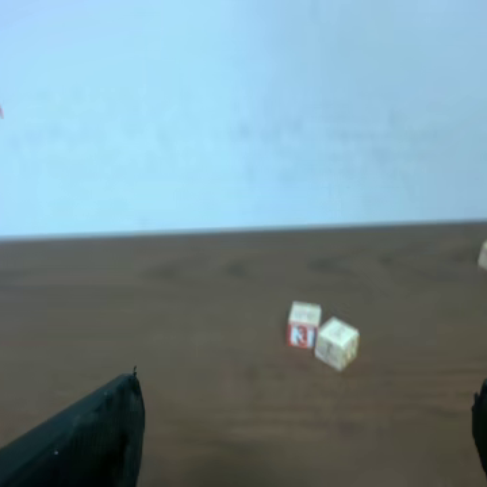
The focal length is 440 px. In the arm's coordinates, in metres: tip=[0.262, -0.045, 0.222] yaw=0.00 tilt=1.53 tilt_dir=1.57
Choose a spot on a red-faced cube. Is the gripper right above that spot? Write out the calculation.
Red-faced cube: pixel (305, 315)
Where the gripper would land: below the picture
Offset right in the picture: about 0.011 m
Offset up in the picture: about 0.278 m
Picture right, in the arm's axes = (cos(yaw), sin(yaw)) = (cos(0.00), sin(0.00)) = (1.000, 0.000)
Picture up, in the arm's axes = (-sin(yaw), cos(yaw)) = (0.000, 1.000)
Move = offset right * picture right + offset up * picture up = 0.011 * (1.000, 0.000) + 0.278 * (0.000, 1.000) = (0.011, 0.278) m
New position = tip + move = (0.262, -0.045) + (0.011, 0.278) = (0.273, 0.233) m
Distance to move = sqrt(0.011^2 + 0.278^2) = 0.278 m
Lined up (within 0.02 m)? 0.278 >= 0.02, so no
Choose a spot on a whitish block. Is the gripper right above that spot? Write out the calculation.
Whitish block: pixel (338, 336)
Where the gripper would land: below the picture
Offset right in the picture: about 0.043 m
Offset up in the picture: about 0.252 m
Picture right, in the arm's axes = (cos(yaw), sin(yaw)) = (cos(0.00), sin(0.00)) = (1.000, 0.000)
Picture up, in the arm's axes = (-sin(yaw), cos(yaw)) = (0.000, 1.000)
Move = offset right * picture right + offset up * picture up = 0.043 * (1.000, 0.000) + 0.252 * (0.000, 1.000) = (0.043, 0.252) m
New position = tip + move = (0.262, -0.045) + (0.043, 0.252) = (0.305, 0.207) m
Distance to move = sqrt(0.043^2 + 0.252^2) = 0.256 m
Lined up (within 0.02 m)? 0.256 >= 0.02, so no
